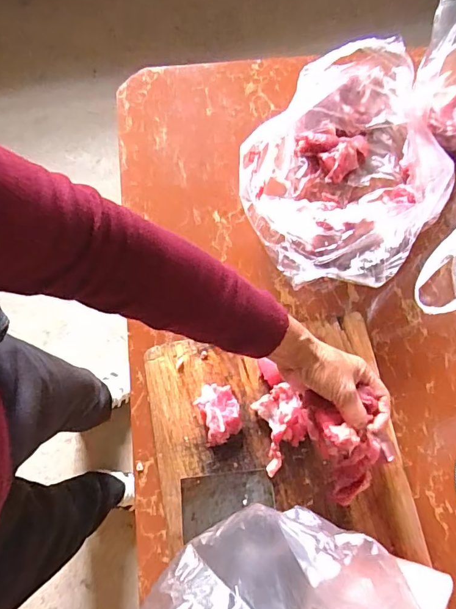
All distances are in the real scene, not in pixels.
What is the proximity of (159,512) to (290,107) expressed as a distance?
522mm

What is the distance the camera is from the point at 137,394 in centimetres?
52.7

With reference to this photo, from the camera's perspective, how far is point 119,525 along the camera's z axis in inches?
40.92

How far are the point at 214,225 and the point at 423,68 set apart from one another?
34.4 centimetres

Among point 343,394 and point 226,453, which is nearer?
point 343,394

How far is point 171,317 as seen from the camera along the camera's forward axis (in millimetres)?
343

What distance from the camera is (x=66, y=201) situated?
251 millimetres

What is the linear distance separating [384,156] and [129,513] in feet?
3.116

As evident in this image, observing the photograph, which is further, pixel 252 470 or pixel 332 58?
pixel 332 58

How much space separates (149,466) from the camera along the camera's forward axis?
50.4cm

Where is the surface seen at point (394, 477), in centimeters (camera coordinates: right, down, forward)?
(18.9, 19.7, 48.6)

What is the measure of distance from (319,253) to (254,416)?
0.671ft

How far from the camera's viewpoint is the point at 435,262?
482 mm

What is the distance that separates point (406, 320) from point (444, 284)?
91mm

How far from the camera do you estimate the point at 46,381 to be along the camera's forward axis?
522 mm

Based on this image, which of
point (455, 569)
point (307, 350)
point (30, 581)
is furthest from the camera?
point (30, 581)

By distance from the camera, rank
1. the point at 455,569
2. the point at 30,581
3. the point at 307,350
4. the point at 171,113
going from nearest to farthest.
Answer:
the point at 307,350, the point at 455,569, the point at 30,581, the point at 171,113

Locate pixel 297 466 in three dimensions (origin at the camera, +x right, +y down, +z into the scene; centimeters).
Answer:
(7.9, 18.4, 48.6)

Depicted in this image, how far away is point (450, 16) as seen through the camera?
1.729 feet

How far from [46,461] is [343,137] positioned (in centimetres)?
102.1

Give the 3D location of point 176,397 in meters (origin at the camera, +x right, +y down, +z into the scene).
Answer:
(-0.060, 0.109, 0.503)

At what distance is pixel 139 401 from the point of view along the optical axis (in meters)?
0.525
